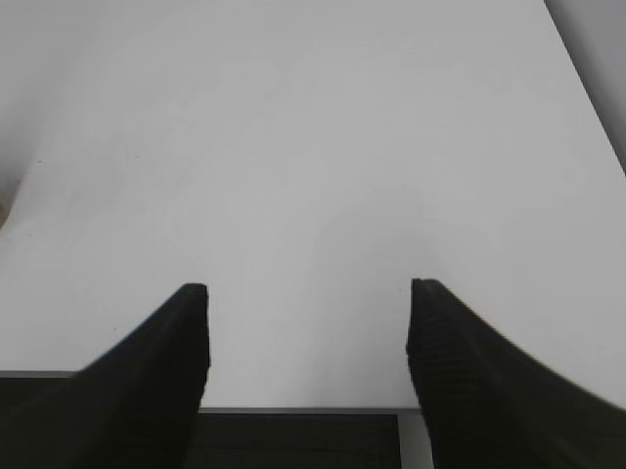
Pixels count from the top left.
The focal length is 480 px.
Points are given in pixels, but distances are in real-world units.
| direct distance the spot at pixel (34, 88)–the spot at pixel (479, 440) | 0.576 m. |
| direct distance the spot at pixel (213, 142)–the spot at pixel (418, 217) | 0.208 m. |
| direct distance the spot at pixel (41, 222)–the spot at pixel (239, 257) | 0.179 m. |
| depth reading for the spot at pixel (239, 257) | 0.391 m. |
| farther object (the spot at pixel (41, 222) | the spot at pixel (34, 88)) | The spot at pixel (34, 88). |
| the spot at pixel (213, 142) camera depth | 0.465 m. |
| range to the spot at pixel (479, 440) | 0.077 m. |
